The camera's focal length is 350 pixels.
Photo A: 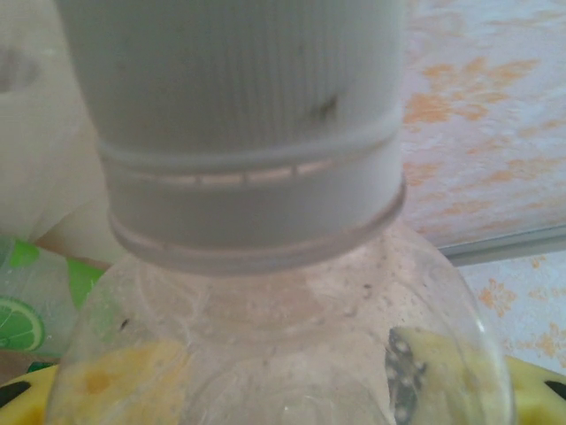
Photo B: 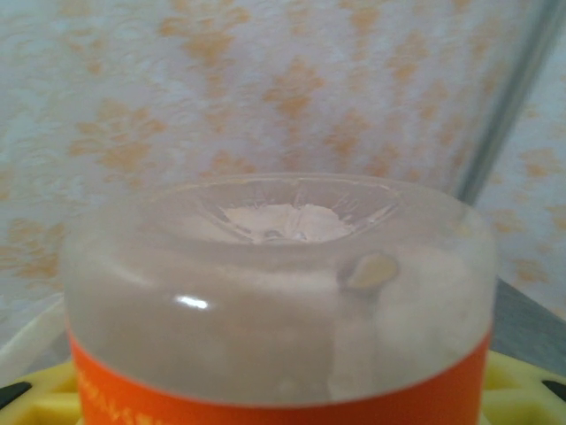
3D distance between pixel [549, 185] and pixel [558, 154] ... 50 mm
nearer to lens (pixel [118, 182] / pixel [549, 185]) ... Pixel [118, 182]
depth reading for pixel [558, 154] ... 510 mm
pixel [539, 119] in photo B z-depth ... 512 mm
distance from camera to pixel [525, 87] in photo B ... 497 mm
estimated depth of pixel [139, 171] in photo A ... 150 mm
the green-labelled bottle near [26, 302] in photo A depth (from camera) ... 180 mm
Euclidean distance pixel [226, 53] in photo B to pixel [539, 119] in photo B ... 507 mm
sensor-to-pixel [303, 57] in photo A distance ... 123 mm
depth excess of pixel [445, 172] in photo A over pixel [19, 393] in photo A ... 179 mm
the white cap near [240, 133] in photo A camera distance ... 137 mm
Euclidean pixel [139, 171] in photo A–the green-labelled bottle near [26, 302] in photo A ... 101 mm
